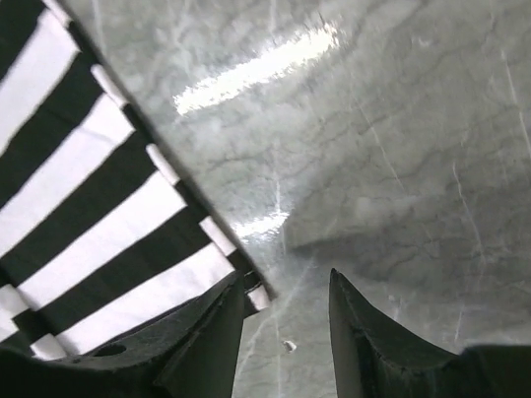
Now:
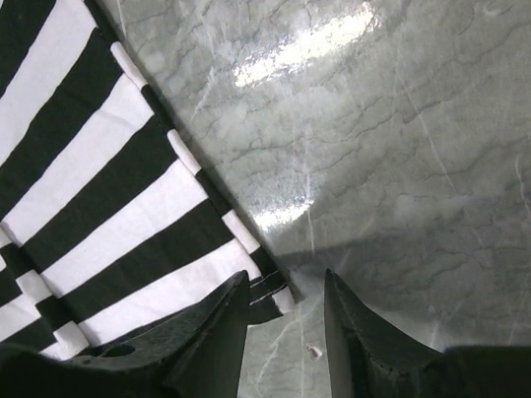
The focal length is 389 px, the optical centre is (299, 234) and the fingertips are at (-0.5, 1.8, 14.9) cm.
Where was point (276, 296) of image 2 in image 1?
[252, 294]
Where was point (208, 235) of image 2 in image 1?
[186, 241]
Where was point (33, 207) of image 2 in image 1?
[9, 221]
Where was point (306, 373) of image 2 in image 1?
[282, 367]
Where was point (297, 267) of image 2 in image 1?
[270, 266]
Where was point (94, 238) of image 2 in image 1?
[73, 249]
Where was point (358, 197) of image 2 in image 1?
[322, 200]
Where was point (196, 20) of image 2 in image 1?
[173, 45]
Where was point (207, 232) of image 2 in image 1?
[185, 238]
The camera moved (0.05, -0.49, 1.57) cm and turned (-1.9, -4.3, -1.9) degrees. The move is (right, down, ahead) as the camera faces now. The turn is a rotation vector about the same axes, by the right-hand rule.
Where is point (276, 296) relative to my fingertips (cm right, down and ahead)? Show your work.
Same point in image 1: (252, 294)
Lens distortion: small
Corrected for the turn = (252, 294) rotated by (1.9, 4.3, 1.9) degrees = (280, 279)
Disparity in y = 279 - 296 = -17 px
Pixels from centre = 279 - 234 = 45 px
Depth = (focal length · move down - pixels from centre · move ahead) / disparity = (389 · (-0.49) - 45 · 1.57) / (-17) = (-190.61 - 70.65) / (-17) = -261.26 / (-17) = 15.4 cm
Right of the camera = (x - centre x) · depth / focal length = (276 - 299) · 15.4 / 389 = -0.9 cm
Down from the camera = (y - centre y) · depth / focal length = (296 - 234) · 15.4 / 389 = 2.5 cm
From the fingertips = (right, down, depth) - fingertips = (-0.9, 2.5, 15.4) - (-0.5, 1.8, 14.9) = (-0.4, 0.7, 0.5) cm
Would closing now pinch that exact spot? yes
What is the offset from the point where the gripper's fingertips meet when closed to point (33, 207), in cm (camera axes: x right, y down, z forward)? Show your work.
Same point in image 1: (9, 221)
Lens distortion: small
Corrected for the turn = (9, 221) rotated by (1.9, 4.3, 1.9) degrees = (52, 200)
Disparity in x = 52 - 33 = 19 px
Pixels from centre = 52 - 299 = -247 px
Depth = (focal length · move right - pixels from centre · move ahead) / disparity = (389 · 0.05 - (-247) · 1.57) / 19 = (19.45 - (-387.79)) / 19 = 407.24 / 19 = 21.4 cm
Right of the camera ≈ -14.8 cm
Down from the camera ≈ -1.5 cm
From the fingertips = (right, down, depth) - fingertips = (-14.8, -1.5, 21.4) - (-0.5, 1.8, 14.9) = (-14.3, -3.3, 6.5) cm
Would closing now pinch that exact spot? no
